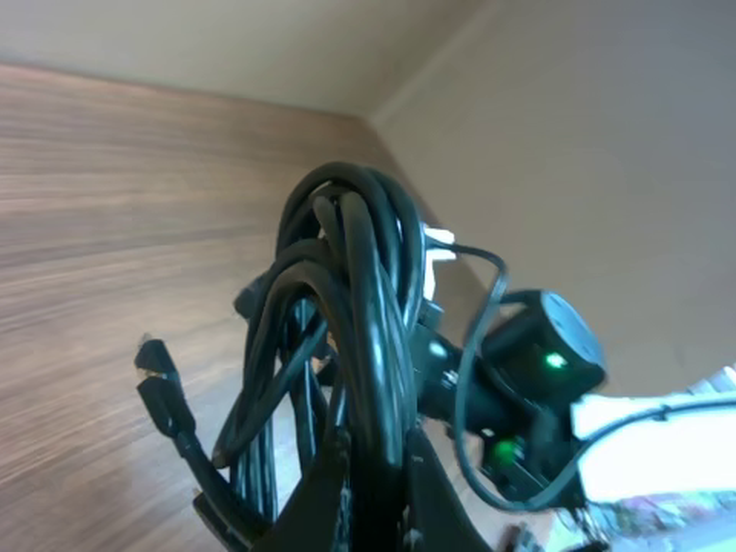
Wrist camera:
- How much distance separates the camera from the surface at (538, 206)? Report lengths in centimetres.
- ~94.7 centimetres
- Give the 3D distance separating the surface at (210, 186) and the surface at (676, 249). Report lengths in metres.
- ~0.761 metres
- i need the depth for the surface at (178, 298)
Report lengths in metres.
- ~0.489 metres
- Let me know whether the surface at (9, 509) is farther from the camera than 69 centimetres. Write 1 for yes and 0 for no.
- 0
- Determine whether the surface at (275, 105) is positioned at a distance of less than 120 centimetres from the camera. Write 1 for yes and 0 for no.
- 1
